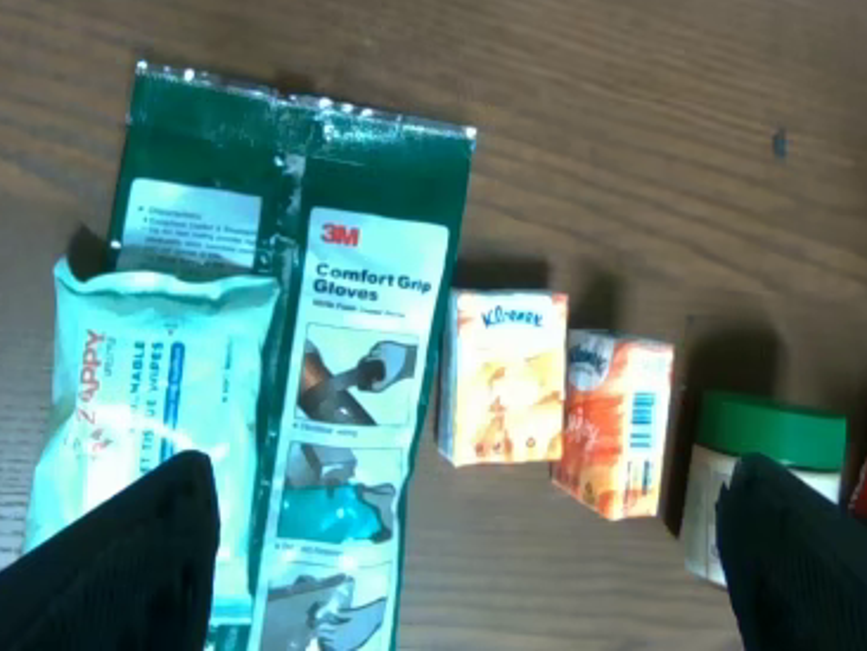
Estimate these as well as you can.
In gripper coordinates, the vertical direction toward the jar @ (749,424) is down.
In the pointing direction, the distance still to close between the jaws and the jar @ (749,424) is 201 mm.
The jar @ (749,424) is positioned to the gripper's right.
